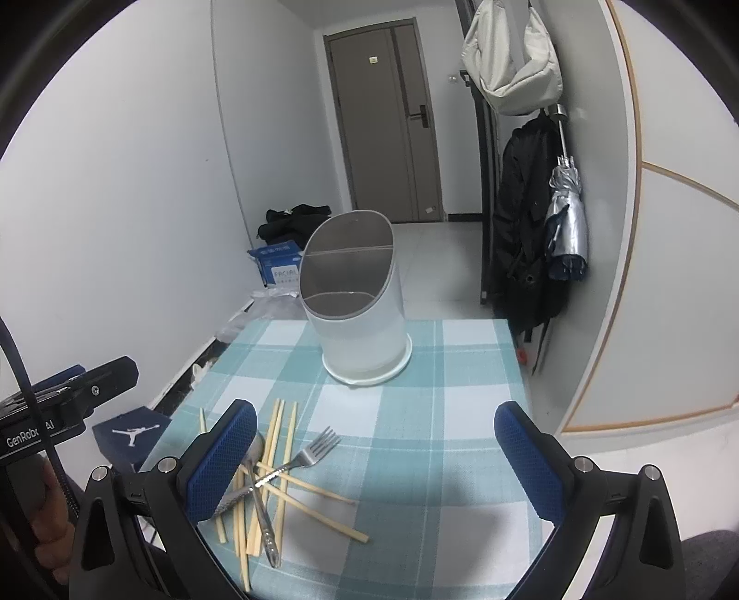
Operator: How far from the fork at x=314, y=454 is pixel x=210, y=238? Answer in a sentence.
Robot: I'd say 1158 millimeters.
Operator: At what distance from the camera does pixel x=435, y=434 appear? Answer in a sentence.
Robot: That's 261 millimeters.
Operator: From where this photo was taken, how far away is pixel x=242, y=206? Tell me briefly.
Robot: Around 1241 millimeters.
